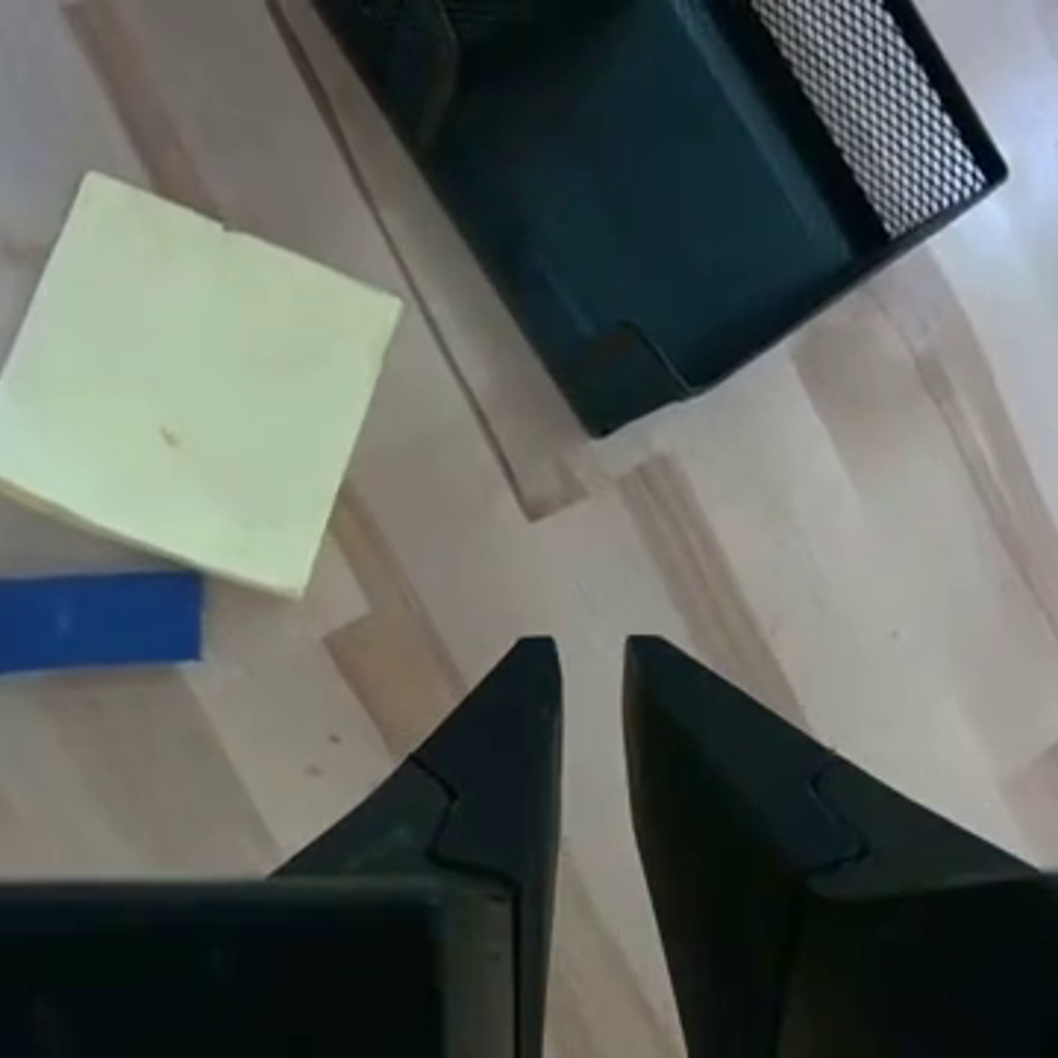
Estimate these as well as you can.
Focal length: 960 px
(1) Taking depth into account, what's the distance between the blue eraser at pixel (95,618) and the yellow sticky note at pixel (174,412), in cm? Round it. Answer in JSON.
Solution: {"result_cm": 5}
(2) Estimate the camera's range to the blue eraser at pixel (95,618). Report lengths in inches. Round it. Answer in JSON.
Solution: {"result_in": 8}
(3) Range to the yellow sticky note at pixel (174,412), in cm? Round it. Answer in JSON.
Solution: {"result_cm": 21}
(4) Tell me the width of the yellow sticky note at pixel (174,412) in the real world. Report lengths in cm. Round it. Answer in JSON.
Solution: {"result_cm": 8}
